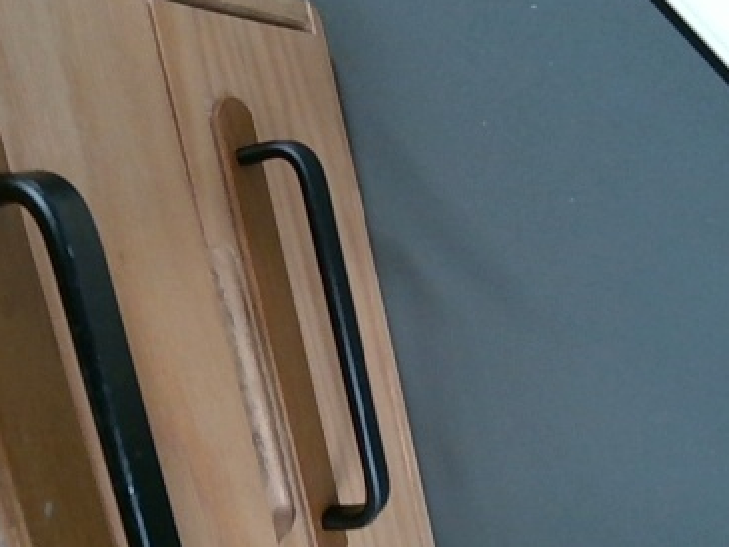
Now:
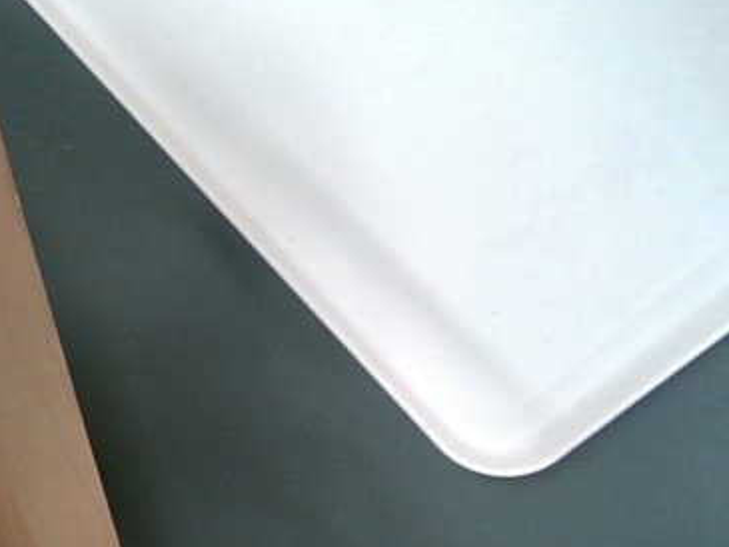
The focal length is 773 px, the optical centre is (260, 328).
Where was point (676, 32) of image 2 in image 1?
out of view
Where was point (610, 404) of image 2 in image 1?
out of view
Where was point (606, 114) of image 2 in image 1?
out of view
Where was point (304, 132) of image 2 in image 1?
out of view
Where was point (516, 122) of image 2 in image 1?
out of view
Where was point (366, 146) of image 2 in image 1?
out of view
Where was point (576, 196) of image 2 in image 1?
out of view
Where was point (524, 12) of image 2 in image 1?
out of view
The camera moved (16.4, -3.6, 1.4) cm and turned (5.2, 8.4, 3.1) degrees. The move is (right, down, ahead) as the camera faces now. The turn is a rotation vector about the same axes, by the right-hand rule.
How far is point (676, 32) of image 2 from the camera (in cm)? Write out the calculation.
Same point in image 1: out of view, so can't triangulate
Depth by eye ≈ 29.0 cm
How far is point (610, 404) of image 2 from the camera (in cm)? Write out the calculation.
Same point in image 1: out of view, so can't triangulate
Depth by eye ≈ 32.2 cm
